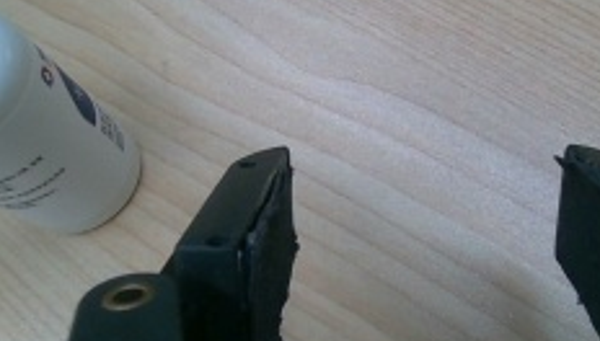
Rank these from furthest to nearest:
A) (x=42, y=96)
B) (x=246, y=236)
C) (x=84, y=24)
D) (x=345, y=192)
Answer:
(x=84, y=24) → (x=345, y=192) → (x=42, y=96) → (x=246, y=236)

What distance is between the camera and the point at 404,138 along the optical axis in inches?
5.49

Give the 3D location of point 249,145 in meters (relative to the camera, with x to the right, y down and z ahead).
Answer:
(-0.012, -0.006, 0.147)

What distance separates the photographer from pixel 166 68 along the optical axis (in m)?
0.162

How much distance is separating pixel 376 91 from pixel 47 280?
92mm

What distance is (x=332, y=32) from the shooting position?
157 mm

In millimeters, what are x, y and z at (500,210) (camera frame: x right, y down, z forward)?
(47, 10, 127)

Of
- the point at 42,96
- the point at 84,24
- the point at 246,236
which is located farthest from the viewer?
the point at 84,24

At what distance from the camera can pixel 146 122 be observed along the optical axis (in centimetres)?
15.6

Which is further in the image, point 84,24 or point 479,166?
point 84,24

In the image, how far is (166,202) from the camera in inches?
5.68

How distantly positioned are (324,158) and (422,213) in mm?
28

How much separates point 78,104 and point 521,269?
0.102 meters

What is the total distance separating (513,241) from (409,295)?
27 mm

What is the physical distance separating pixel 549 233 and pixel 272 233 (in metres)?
0.073

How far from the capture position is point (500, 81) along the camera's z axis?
14.1cm

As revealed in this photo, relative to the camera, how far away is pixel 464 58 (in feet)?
0.477

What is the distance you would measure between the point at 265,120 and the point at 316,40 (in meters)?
0.028

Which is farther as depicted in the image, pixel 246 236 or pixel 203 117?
pixel 203 117

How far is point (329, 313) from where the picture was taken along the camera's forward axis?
4.96 inches

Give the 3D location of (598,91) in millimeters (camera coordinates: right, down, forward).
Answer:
(76, -20, 134)

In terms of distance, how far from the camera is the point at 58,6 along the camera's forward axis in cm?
17.9
